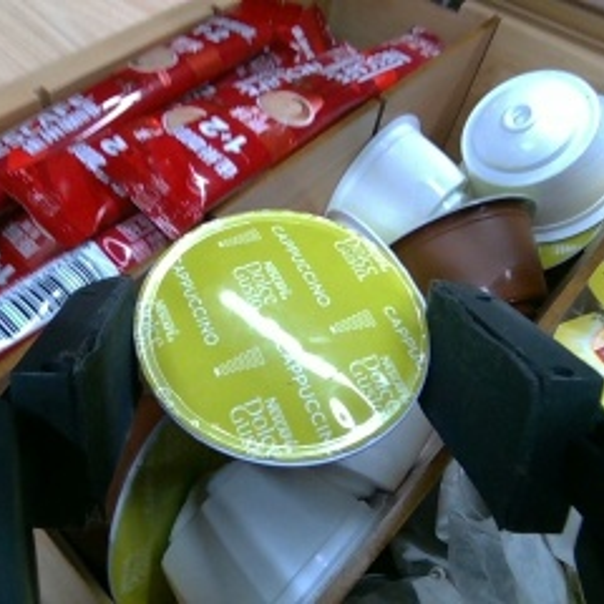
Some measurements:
**How wide is the yellow-green lid @ [283, 333] where the fingers would close on it?
A. 4.6 centimeters
B. 2.9 centimeters
C. 1.9 centimeters
D. 1.2 centimeters**
A.

